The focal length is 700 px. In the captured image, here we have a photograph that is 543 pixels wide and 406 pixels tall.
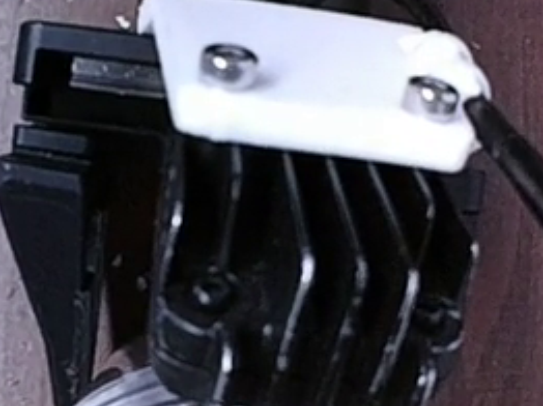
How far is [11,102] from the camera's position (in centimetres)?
21.0

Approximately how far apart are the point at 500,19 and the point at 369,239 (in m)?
0.182

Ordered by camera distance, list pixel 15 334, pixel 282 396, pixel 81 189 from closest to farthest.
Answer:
pixel 282 396 → pixel 81 189 → pixel 15 334

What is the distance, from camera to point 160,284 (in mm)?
72

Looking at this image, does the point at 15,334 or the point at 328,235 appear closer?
the point at 328,235

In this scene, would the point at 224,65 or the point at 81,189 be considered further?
the point at 81,189

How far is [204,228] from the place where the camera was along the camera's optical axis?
75mm

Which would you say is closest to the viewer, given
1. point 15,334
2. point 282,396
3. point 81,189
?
point 282,396

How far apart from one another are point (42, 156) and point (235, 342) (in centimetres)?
8.7

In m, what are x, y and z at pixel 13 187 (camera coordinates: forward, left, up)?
(0.134, 0.051, 0.003)

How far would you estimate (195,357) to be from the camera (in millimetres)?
70

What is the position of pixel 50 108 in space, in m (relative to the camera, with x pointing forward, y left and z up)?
(0.142, 0.046, 0.020)

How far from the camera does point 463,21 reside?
0.226 m

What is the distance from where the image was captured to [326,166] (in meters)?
0.078

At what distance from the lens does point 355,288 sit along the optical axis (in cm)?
6.7

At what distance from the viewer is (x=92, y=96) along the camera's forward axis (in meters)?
0.139

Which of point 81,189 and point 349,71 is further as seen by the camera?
point 81,189

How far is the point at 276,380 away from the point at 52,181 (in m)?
0.082

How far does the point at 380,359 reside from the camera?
0.225 ft

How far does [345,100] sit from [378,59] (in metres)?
0.013

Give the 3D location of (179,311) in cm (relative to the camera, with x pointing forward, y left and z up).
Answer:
(7.0, 0.9, -1.1)
